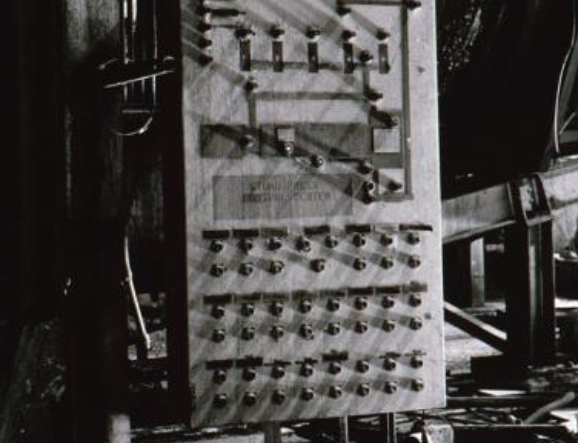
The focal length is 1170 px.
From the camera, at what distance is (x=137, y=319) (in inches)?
160

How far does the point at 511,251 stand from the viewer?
7.32 metres

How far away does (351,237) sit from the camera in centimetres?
351

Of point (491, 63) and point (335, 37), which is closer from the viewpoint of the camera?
point (335, 37)

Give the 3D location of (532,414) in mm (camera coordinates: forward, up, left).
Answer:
(6507, -1061, -1331)

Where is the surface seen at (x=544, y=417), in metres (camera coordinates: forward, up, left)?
(6.39, -1.06, -1.37)

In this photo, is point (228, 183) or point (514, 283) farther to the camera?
point (514, 283)

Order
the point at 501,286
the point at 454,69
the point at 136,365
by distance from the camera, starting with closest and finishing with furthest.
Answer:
the point at 136,365 < the point at 454,69 < the point at 501,286

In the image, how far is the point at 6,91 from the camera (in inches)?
206

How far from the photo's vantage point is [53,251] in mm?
3541

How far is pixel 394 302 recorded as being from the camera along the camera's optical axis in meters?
3.57

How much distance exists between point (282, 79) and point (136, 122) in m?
0.56

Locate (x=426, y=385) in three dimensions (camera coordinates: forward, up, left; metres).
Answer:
(3.63, -0.51, -0.42)

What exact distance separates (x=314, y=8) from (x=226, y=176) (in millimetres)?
563

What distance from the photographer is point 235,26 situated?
10.9 feet

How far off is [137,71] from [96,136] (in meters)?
0.28

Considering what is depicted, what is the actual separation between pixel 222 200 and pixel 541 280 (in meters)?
4.39

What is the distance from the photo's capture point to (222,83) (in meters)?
3.32

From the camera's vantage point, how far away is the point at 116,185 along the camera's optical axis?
348cm

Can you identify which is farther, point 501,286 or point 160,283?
point 501,286

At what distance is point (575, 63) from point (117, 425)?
428cm

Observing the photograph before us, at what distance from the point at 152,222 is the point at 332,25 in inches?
98.5

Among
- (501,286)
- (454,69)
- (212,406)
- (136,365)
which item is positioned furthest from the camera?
(501,286)
